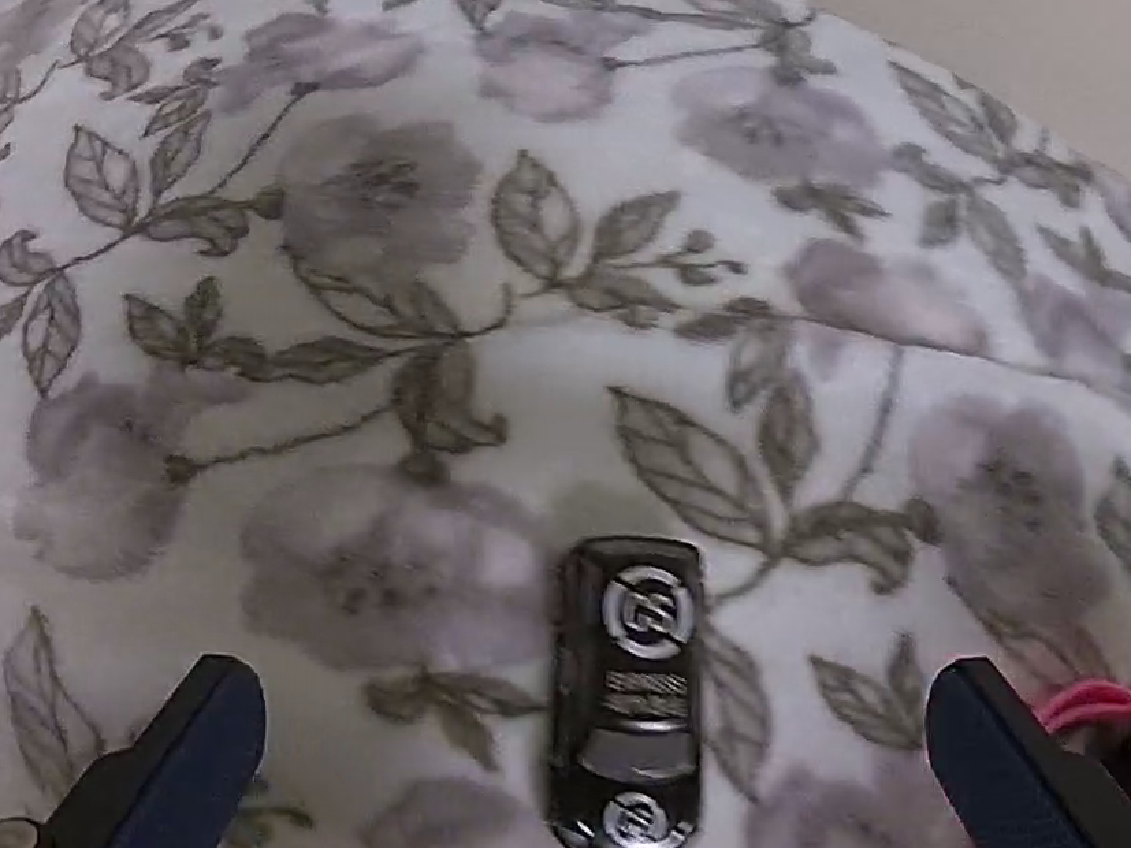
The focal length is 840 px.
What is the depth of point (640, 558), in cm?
17.5
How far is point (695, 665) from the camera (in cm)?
16.7
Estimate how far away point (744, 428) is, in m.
0.221
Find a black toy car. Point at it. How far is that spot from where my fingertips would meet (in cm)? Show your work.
Where the fingertips would meet: at (589, 650), depth ≈ 13.1 cm
Black toy car: at (628, 599), depth ≈ 16.9 cm
Ahead = object depth − fingertip depth = 16.9 − 13.1 = 3.8 cm
Right of the fingertips ≈ 0.8 cm
Down from the fingertips ≈ 0.0 cm
Total distance = √(ahead² + right² + down²) = √(3.8² + 0.8² + 0.0²) = 3.9 cm
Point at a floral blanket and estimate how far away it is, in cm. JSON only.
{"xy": [171, 246], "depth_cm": 22.7}
